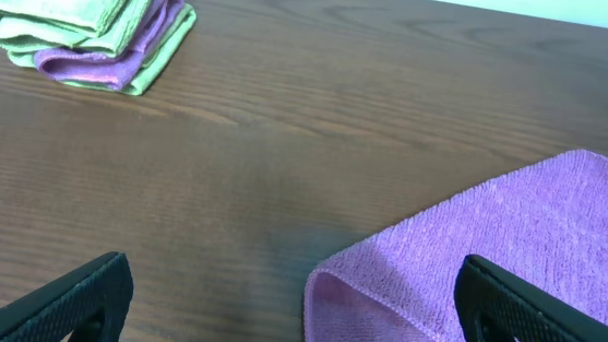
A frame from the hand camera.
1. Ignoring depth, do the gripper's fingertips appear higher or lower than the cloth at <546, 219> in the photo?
The gripper's fingertips are lower in the photo.
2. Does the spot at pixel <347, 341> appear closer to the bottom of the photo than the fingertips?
Yes.
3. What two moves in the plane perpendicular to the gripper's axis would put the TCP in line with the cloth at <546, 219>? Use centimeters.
It's 20.5 centimeters right and 10.3 centimeters down.
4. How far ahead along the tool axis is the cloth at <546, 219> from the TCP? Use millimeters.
Roughly 157 millimeters ahead of the tips.
